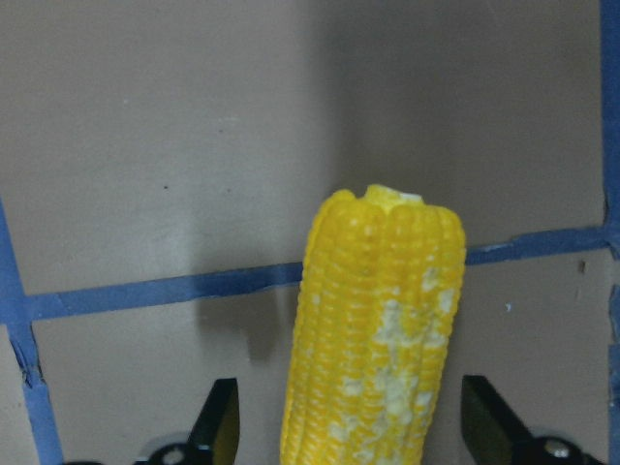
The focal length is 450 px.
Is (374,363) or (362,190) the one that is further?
(362,190)

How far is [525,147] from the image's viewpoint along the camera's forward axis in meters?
0.172

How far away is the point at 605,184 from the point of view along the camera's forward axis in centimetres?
17.5

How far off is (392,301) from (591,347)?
0.113 meters

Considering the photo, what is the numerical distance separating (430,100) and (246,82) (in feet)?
0.224

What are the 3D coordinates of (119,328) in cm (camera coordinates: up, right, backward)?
(-3.7, -7.6, -17.6)

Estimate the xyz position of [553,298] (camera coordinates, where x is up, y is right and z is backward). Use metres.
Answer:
(-0.026, 0.098, -0.182)

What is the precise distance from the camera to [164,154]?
0.545ft

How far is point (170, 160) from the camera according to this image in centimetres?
16.7

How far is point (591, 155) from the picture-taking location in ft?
0.568

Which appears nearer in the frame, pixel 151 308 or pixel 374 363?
pixel 374 363

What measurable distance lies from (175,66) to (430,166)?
0.101 metres

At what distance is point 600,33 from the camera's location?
0.544 ft

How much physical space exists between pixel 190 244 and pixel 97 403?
0.076 metres

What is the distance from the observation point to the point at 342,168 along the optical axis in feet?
0.557

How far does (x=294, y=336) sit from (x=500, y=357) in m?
0.091

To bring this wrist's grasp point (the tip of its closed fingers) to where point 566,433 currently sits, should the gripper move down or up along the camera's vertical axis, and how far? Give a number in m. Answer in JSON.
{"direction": "down", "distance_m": 0.028}

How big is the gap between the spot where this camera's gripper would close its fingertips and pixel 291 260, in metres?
0.054

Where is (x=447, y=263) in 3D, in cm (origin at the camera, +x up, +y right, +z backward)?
(-0.8, 4.0, -13.3)

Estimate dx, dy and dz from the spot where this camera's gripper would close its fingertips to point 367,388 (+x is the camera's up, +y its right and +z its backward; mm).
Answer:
(12, 4, 28)

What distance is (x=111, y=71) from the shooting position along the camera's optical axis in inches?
6.32

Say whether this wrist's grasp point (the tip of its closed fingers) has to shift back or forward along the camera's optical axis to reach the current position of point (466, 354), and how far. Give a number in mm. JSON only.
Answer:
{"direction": "forward", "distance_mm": 24}

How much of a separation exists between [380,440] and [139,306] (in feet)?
0.335

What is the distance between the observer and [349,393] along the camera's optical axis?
13.4 cm

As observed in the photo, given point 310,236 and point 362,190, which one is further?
point 362,190
